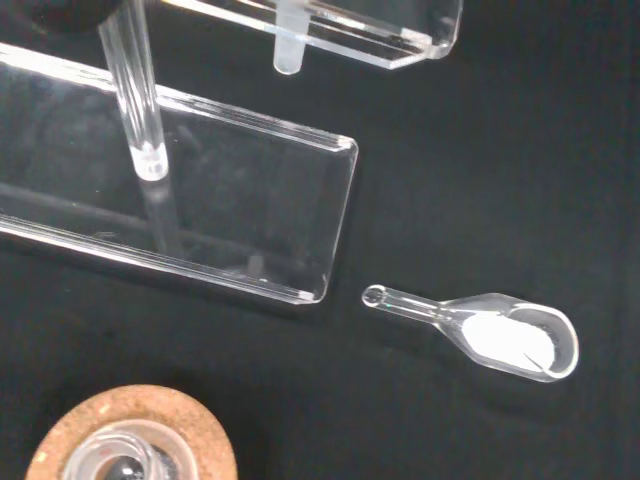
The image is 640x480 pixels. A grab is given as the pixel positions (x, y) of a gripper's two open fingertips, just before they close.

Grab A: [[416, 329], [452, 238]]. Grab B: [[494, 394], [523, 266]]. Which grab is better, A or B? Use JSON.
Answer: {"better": "B", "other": "misses"}

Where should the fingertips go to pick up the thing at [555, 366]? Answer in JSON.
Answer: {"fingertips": [[496, 370], [515, 285]]}

